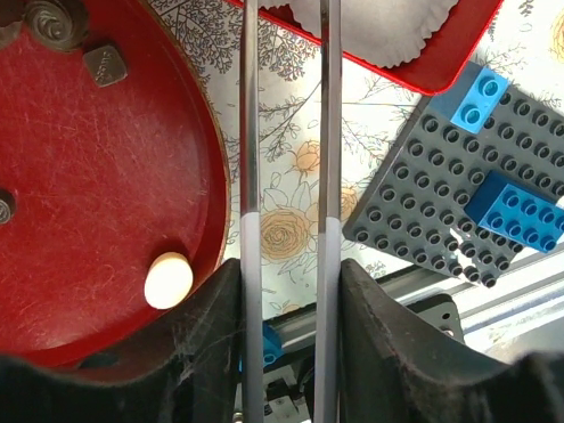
Is the point at (301, 95) in front of the point at (263, 8), as seen from the camera?
(a) Yes
(b) No
b
please estimate depth for the point at (112, 213)
(a) 29 centimeters
(b) 56 centimeters
(c) 15 centimeters
a
Could you estimate how far the point at (18, 261) is from the camera?
(a) 43 centimeters
(b) 29 centimeters
b
How far back from the lens is the point at (359, 136)?
(a) 76 centimeters
(b) 123 centimeters
(c) 47 centimeters
(d) 29 centimeters
d
